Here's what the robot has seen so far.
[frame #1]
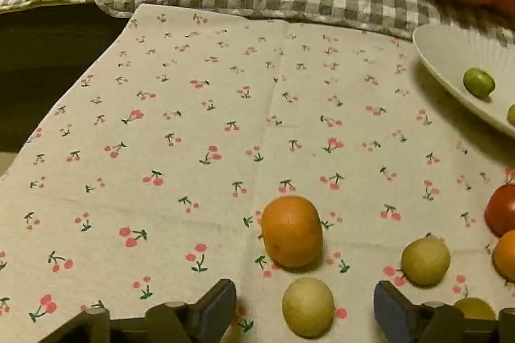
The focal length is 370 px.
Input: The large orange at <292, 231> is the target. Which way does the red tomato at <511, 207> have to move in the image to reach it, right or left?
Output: Left
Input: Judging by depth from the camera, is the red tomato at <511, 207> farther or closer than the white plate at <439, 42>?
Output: Closer
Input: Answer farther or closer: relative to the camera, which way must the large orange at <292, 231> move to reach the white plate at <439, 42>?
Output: Farther
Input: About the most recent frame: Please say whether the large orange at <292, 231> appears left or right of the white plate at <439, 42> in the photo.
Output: Left
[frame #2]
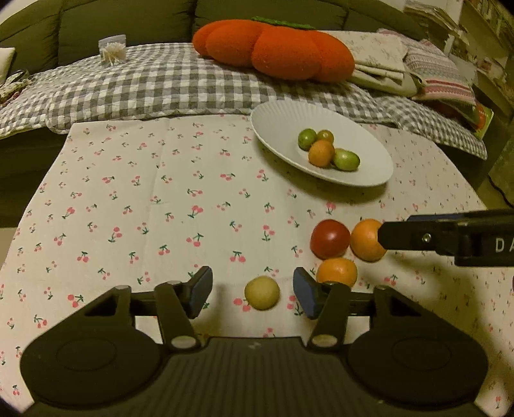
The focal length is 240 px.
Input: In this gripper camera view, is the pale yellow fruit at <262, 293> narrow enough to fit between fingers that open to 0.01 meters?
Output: No
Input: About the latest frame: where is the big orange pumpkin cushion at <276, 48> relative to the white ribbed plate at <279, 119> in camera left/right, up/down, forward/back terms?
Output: Left by 0.000 meters, then up by 0.142 meters, then back by 0.003 meters
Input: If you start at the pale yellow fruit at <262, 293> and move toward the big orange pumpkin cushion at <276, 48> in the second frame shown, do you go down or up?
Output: Up
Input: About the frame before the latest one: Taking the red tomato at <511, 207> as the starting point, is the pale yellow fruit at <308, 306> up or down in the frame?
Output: Down
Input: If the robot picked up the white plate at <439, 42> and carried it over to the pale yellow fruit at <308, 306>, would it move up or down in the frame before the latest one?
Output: Down
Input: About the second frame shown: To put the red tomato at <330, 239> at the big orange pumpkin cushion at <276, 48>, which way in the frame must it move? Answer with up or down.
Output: Up
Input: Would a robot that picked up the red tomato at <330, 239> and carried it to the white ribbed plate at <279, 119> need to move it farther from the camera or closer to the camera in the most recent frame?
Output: Farther
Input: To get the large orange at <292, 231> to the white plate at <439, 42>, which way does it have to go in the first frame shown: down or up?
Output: Up
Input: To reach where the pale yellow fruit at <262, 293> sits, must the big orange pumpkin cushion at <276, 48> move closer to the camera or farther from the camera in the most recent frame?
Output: Closer
